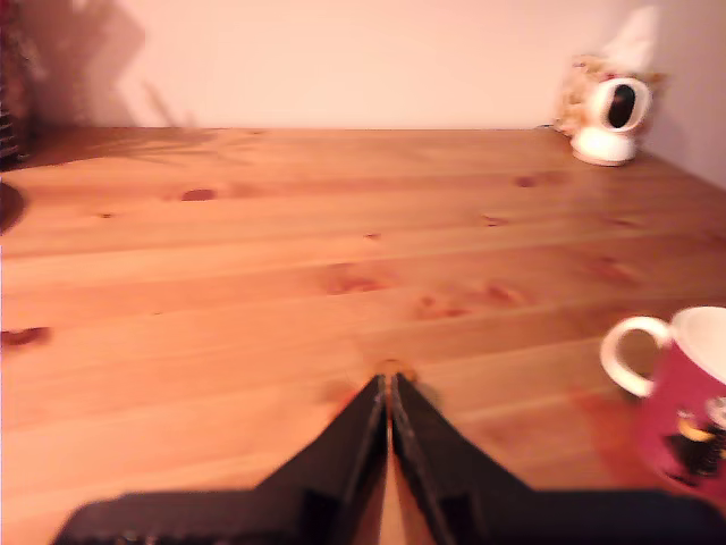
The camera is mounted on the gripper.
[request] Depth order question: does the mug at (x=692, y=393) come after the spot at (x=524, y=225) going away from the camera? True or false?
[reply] false
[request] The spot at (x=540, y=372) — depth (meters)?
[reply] 0.370 meters
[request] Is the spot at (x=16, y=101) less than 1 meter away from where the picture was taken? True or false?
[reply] true
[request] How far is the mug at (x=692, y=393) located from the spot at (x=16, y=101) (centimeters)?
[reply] 69.8 centimeters
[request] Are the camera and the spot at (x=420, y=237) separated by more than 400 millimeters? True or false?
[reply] true
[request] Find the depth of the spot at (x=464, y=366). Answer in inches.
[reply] 14.4 inches
